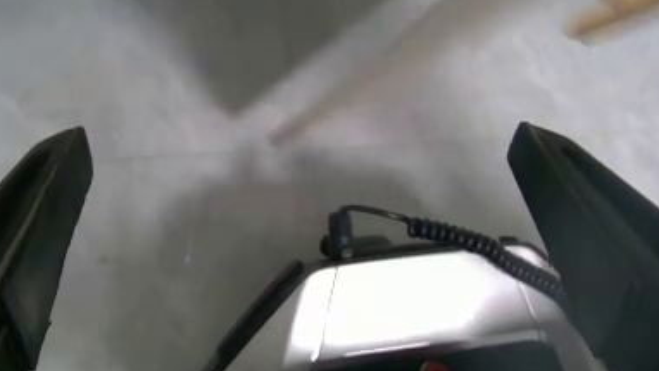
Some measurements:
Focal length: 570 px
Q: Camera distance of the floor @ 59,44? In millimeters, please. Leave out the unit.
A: 700
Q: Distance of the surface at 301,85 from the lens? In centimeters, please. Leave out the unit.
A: 78.7
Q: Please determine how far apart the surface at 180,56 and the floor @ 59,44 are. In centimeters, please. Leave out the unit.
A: 16.0
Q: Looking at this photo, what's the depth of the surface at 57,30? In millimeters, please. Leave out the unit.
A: 698
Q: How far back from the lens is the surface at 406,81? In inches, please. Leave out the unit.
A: 32.7
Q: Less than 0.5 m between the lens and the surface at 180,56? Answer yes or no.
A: no
